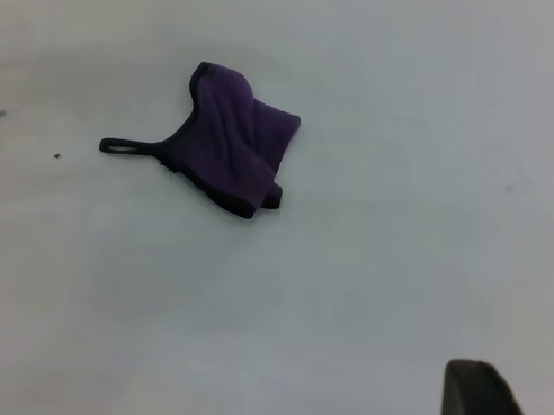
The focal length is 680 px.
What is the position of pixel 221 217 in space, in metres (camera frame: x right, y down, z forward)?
(-0.044, 0.008, 0.542)

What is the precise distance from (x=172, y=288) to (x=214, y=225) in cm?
6.2

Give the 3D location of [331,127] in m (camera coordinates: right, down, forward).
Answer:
(0.047, -0.069, 0.596)

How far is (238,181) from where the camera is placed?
544mm

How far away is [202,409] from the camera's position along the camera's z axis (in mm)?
461

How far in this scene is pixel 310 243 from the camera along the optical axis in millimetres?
533

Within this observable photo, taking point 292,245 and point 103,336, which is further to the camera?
point 292,245

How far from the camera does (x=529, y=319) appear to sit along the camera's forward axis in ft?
1.66

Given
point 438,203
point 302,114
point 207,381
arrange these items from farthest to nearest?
point 302,114, point 438,203, point 207,381

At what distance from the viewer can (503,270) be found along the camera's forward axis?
0.53 meters

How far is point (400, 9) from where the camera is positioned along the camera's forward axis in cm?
67.6

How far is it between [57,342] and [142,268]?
0.262ft

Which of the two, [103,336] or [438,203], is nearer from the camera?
[103,336]

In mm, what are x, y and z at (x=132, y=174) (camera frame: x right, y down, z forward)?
(-119, -27, 560)

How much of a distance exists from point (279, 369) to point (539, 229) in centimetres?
23.8

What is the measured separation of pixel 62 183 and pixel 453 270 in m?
0.32

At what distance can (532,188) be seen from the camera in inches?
22.42

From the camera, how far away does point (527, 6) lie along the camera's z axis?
68.5cm

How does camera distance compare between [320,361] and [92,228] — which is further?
[92,228]

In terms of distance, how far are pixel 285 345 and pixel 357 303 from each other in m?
0.06

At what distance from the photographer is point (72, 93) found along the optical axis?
1.978 ft

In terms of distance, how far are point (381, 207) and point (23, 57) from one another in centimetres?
34.8

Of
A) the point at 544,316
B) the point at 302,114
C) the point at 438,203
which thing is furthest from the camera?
the point at 302,114
